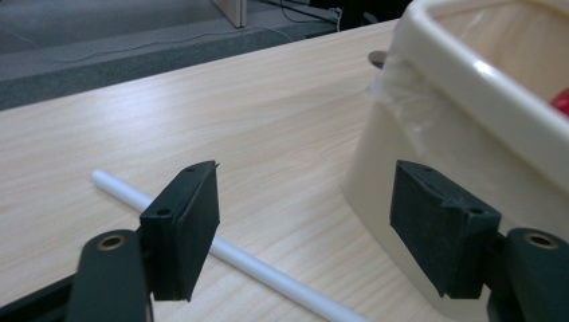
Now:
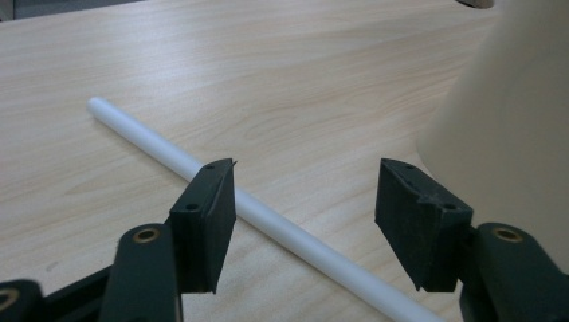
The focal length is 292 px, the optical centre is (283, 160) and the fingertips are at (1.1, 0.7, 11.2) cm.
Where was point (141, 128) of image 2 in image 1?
[133, 190]
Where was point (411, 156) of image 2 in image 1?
[338, 196]
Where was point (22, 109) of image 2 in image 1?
[37, 183]
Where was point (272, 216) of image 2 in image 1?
[235, 250]
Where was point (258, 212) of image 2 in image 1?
[224, 248]
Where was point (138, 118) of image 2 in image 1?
[130, 183]
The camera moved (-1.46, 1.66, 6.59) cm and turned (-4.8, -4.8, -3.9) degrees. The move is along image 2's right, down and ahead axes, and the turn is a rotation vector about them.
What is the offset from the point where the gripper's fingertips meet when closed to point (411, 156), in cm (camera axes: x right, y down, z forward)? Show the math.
In image 1: (338, 196)
Lens distortion: small
Corrected for the turn = (338, 196) rotated by (4.8, 4.8, 3.9) degrees = (361, 176)
Parallax in x = 361 - 411 = -50 px
Pixels from centre = 361 - 283 = 78 px
Depth = (focal length · move right - pixels from centre · move ahead) / parallax = (292 · (-1.46) - 78 · 6.59) / (-50) = (-426.32 - 514.02) / (-50) = -940.34 / (-50) = 18.8 cm
Right of the camera = (x - centre x) · depth / focal length = (411 - 283) · 18.8 / 292 = 8.2 cm
Down from the camera = (y - centre y) · depth / focal length = (156 - 160) · 18.8 / 292 = -0.3 cm
From the fingertips = (right, down, depth) - fingertips = (8.2, -0.3, 18.8) - (1.1, 0.7, 11.2) = (7.1, -1.0, 7.6) cm
Between the fingers? no
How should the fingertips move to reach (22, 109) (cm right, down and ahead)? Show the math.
In image 1: (37, 183)
Lens distortion: small
Corrected for the turn = (37, 183) rotated by (4.8, 4.8, 3.9) degrees = (76, 143)
Parallax in x = 76 - 22 = 54 px
Pixels from centre = 76 - 283 = -207 px
Depth = (focal length · move right - pixels from centre · move ahead) / parallax = (292 · (-1.46) - (-207) · 6.59) / 54 = (-426.32 - (-1364.13)) / 54 = 937.81 / 54 = 17.4 cm
Right of the camera ≈ -15.8 cm
Down from the camera ≈ -3.1 cm
From the fingertips = (right, down, depth) - fingertips = (-15.8, -3.1, 17.4) - (1.1, 0.7, 11.2) = (-16.9, -3.8, 6.2) cm
Between the fingers? no
